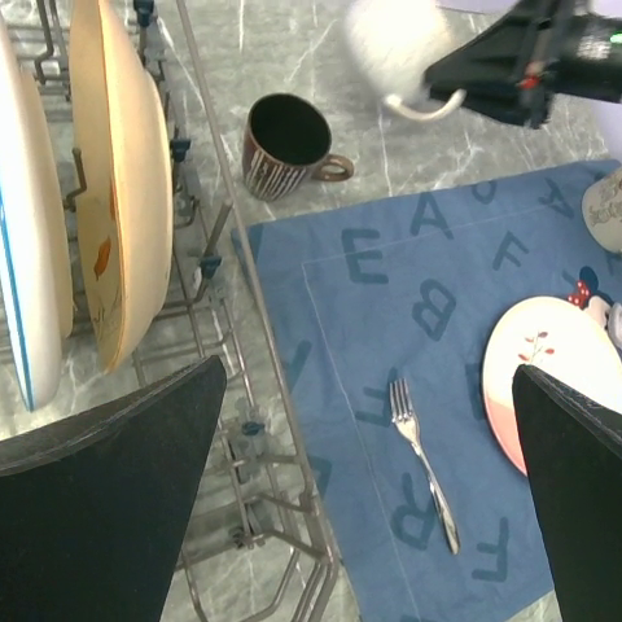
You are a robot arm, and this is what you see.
### In this photo, which way must the white mug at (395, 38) travel vertically to reach the dish rack at (257, 508): up or down?
down

### Moving the white mug horizontally to reach the dish rack at (257, 508): right or left?
left

### Does a forward move of 110 mm leave the gripper's fingertips short of the dish rack at (257, 508)?
no

